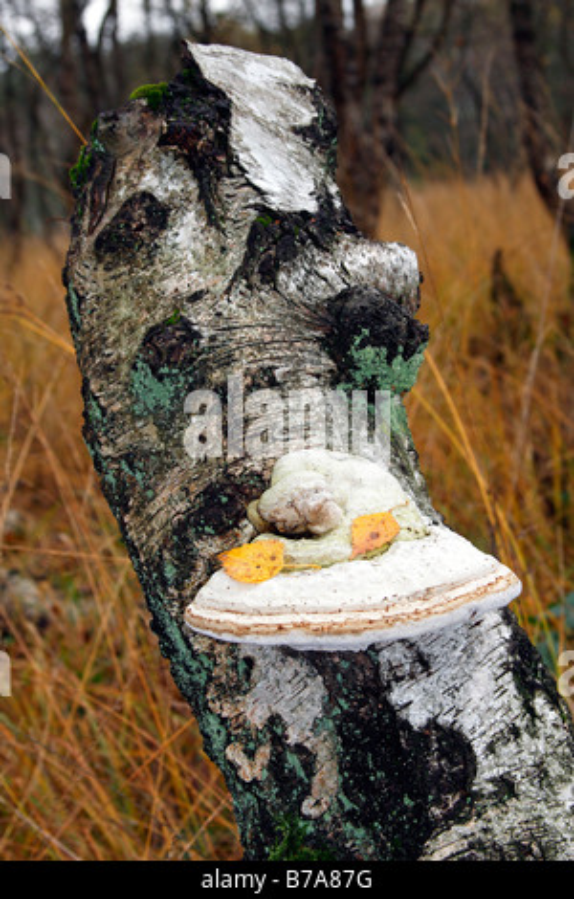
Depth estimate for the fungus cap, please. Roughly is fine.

roughly 63 cm

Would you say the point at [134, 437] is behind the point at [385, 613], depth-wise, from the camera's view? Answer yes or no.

yes

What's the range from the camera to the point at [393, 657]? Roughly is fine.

roughly 70 cm

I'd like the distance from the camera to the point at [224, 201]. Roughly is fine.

roughly 79 cm

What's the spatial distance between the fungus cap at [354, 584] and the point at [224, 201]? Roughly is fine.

roughly 33 cm

